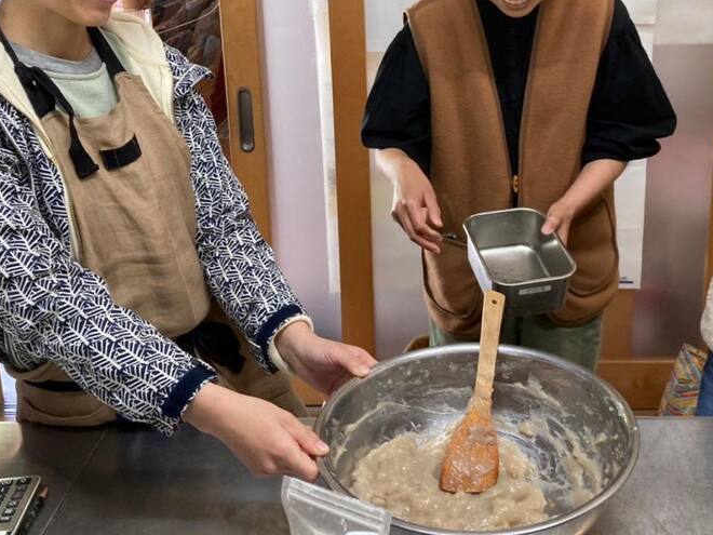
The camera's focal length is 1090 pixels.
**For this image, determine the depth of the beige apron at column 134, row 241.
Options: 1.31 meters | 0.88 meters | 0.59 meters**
1.31 meters

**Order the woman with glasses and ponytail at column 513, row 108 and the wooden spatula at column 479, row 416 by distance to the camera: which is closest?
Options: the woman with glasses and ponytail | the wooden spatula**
the wooden spatula

